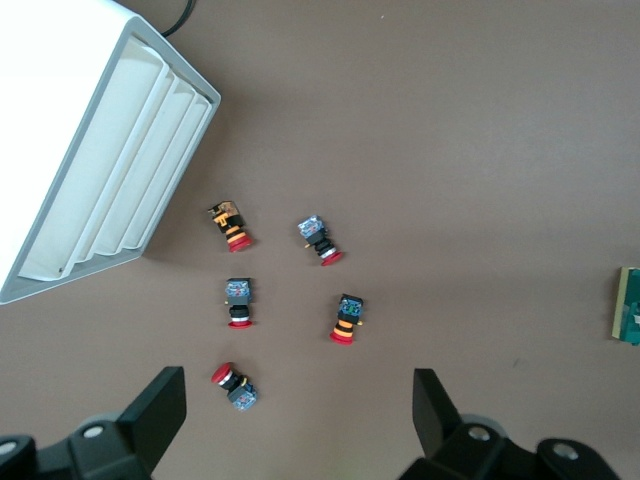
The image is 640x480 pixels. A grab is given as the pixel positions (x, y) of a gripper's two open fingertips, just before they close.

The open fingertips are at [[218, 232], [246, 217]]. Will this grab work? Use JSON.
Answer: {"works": true}

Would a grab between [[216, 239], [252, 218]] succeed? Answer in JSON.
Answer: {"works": true}

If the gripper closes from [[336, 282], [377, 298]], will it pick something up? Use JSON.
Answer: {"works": false, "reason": "slips"}

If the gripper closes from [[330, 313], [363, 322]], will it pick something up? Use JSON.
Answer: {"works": true}

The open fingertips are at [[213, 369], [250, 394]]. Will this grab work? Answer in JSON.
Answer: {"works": false, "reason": "finger_hits_object"}

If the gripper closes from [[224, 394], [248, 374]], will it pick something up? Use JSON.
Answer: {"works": true}

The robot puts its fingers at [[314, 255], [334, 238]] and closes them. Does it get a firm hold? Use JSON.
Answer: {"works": true}

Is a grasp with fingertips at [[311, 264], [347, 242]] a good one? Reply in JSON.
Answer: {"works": true}

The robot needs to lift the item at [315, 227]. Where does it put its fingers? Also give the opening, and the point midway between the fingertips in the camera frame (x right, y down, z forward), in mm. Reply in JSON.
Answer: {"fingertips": [[306, 248], [333, 231]], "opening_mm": 52, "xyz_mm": [-5, -7, 616]}

